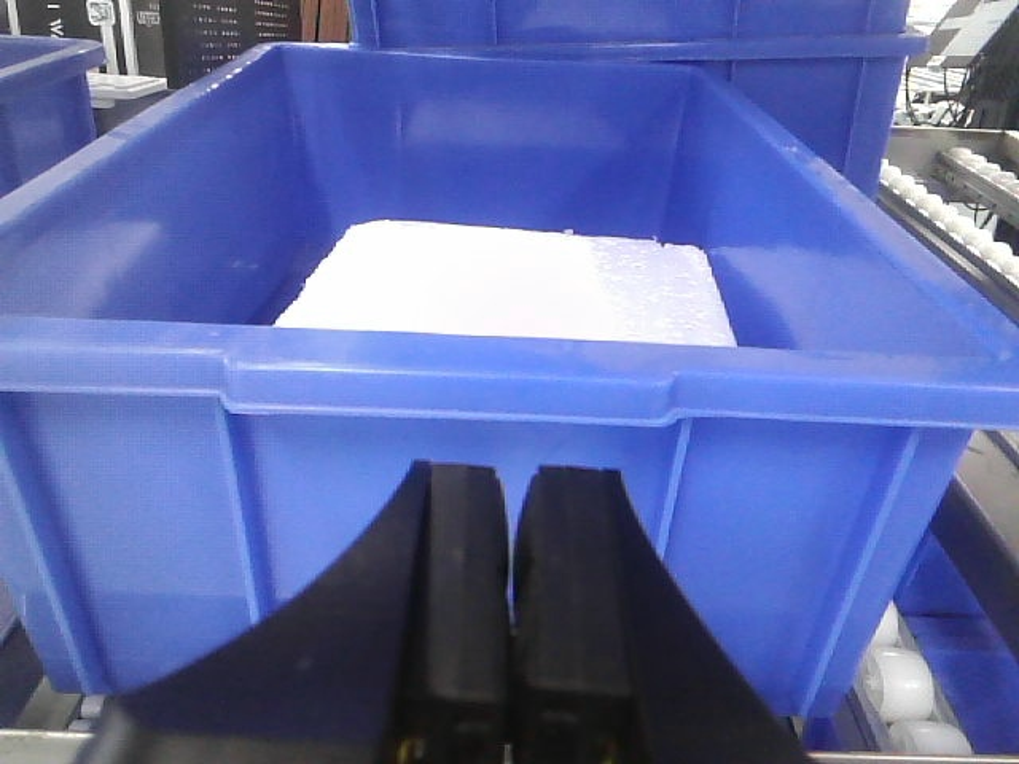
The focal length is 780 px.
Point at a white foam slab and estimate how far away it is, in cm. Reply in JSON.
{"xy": [394, 274], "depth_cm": 49.8}
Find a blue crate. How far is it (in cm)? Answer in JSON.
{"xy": [196, 457], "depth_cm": 24.6}
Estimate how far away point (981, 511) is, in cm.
39.5
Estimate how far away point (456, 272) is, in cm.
50.0
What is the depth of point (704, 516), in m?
0.260
